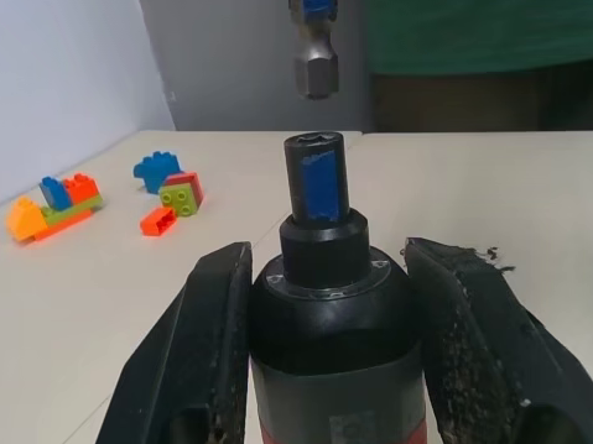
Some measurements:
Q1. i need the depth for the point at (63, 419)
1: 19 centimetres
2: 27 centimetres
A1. 2: 27 centimetres

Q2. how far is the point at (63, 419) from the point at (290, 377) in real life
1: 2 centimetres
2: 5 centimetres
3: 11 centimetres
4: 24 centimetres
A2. 4: 24 centimetres

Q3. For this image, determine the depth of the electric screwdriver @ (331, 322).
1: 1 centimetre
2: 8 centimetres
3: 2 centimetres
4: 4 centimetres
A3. 2: 8 centimetres

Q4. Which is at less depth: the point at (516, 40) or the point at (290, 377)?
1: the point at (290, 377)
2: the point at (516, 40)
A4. 1: the point at (290, 377)

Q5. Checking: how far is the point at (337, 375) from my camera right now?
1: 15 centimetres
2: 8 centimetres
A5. 2: 8 centimetres

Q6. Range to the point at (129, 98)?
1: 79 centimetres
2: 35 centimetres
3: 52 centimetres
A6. 1: 79 centimetres

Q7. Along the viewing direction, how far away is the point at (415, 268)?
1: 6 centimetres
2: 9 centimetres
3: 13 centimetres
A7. 2: 9 centimetres

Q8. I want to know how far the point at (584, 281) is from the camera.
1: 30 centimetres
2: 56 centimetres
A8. 1: 30 centimetres

